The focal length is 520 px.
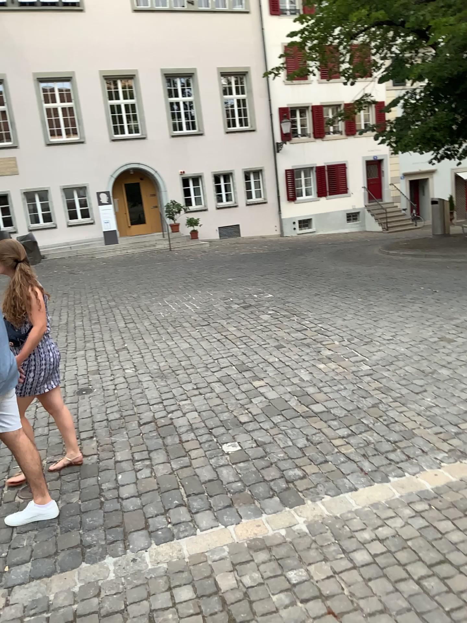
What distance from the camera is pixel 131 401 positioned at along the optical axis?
15.7ft

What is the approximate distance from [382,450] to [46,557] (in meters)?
2.20

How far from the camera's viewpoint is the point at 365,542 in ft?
8.76

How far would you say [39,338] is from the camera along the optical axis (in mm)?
3500

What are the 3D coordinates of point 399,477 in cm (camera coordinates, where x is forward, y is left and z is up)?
(324, -103, -104)

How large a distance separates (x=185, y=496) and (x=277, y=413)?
49.9 inches

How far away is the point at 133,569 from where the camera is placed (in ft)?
8.67

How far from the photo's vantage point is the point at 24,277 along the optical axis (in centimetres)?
333

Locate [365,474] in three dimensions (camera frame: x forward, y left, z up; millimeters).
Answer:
(3301, -829, -1048)

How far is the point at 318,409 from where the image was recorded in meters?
4.28

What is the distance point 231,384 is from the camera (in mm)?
4965

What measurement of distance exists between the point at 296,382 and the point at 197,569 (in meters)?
2.48

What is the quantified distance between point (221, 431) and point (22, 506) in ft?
4.92

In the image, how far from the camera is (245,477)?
3.41 m

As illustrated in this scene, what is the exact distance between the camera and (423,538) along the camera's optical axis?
8.73 feet

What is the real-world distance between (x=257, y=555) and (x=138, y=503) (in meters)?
0.90

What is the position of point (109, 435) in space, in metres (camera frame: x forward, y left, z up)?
(4.15, 1.00, -1.01)
